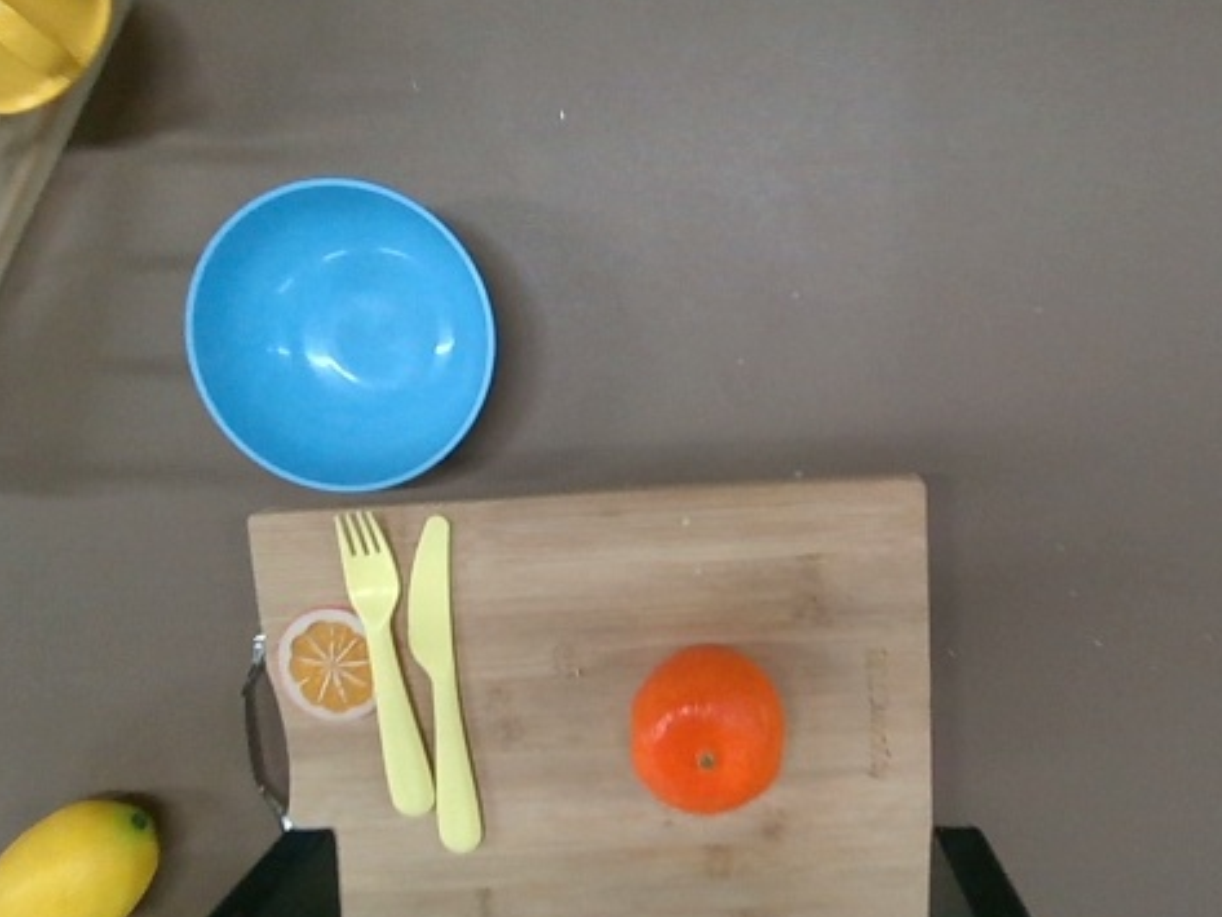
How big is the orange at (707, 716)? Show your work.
True size ≈ 7.5 cm
Endpoints: (707, 647), (707, 814)
Size in pixels = 814 − 647 = 167 px
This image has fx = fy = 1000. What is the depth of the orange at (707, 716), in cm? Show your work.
Distance = focal length × true size ÷ size in pixels = 1000 × 7.5 ÷ 167 = 44.9 cm
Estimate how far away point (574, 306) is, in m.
0.482
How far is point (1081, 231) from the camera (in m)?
0.473
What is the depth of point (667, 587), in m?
0.489
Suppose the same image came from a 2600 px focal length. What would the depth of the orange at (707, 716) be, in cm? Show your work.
Distance = focal length × true size ÷ size in pixels = 2600 × 7.5 ÷ 167 = 116.8 cm
